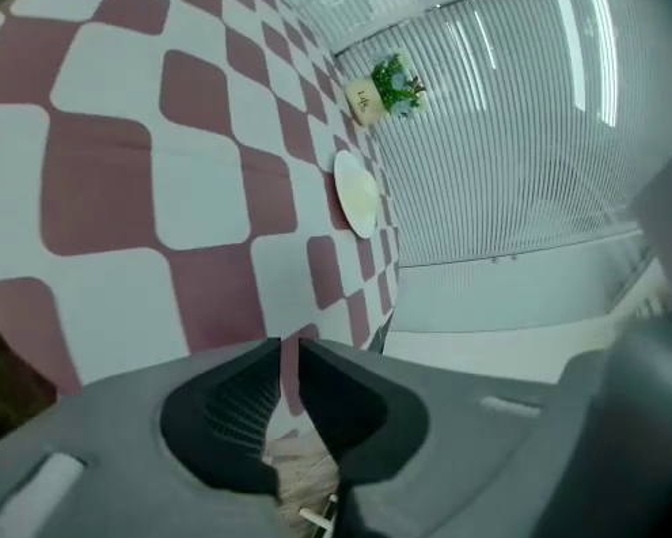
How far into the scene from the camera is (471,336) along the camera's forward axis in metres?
1.781

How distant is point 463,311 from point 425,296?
1.219 feet

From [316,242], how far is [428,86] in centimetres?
63.3

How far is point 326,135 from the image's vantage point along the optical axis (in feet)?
0.932

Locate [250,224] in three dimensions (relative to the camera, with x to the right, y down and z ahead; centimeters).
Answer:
(-6.8, -3.5, 15.1)

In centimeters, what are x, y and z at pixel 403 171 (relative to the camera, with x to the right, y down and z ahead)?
(26.8, -35.8, 72.3)

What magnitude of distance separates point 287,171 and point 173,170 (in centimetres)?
12.0

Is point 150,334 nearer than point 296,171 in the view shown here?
Yes

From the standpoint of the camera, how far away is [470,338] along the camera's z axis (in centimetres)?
177.9

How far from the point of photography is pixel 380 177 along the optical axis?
0.535 m

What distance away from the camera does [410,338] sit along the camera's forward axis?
6.920 feet

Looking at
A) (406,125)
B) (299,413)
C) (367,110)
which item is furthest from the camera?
(406,125)

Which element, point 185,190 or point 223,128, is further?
point 223,128

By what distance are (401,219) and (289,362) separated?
0.876 m

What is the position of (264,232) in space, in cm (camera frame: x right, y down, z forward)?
(-6.0, -3.0, 16.4)

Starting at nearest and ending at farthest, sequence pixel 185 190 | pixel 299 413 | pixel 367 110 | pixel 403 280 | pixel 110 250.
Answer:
pixel 110 250 < pixel 185 190 < pixel 299 413 < pixel 367 110 < pixel 403 280

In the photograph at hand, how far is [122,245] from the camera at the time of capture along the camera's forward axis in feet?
0.237

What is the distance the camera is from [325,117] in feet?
0.947

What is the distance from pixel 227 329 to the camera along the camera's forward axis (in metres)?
0.128

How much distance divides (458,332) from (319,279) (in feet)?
6.750

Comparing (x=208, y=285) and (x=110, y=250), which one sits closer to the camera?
(x=110, y=250)

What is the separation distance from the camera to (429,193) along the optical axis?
0.779m

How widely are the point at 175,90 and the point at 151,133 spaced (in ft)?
0.156
